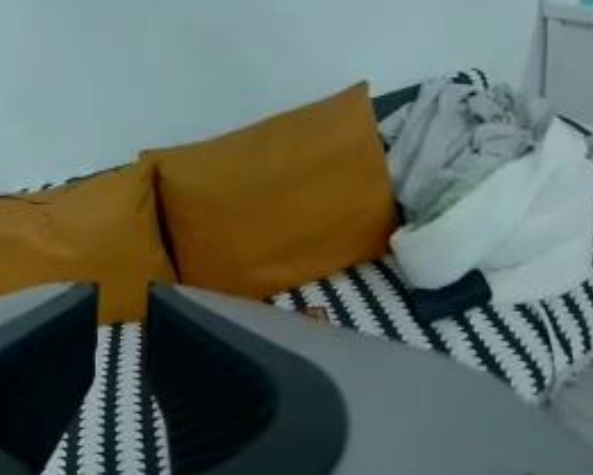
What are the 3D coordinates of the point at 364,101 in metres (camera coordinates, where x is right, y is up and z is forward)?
(0.171, 0.297, 0.798)

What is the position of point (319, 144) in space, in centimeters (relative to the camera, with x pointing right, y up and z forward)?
(5.4, 19.2, 75.3)

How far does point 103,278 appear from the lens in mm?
631

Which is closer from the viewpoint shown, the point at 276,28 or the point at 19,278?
the point at 19,278

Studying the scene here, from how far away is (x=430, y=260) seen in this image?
0.741 m

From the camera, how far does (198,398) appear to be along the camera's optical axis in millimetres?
101

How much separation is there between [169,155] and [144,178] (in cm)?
8.1

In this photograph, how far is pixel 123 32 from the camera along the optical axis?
575mm

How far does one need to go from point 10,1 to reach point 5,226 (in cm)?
51.0

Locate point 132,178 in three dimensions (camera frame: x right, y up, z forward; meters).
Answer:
(-0.309, 0.104, 0.616)

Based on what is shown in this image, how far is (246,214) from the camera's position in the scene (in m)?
0.717

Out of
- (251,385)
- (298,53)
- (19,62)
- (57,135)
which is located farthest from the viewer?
(298,53)

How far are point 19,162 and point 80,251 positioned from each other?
306 mm

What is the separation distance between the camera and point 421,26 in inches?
35.01

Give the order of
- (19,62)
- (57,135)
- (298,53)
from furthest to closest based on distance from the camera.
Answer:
(298,53)
(57,135)
(19,62)

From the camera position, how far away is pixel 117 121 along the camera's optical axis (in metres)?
0.674

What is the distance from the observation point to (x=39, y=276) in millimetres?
580

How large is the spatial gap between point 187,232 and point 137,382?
0.314m

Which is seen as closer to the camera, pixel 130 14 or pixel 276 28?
pixel 130 14

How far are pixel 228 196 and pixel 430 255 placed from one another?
41.1 cm

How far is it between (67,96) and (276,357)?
773 mm

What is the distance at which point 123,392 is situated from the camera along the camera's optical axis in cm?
61.8
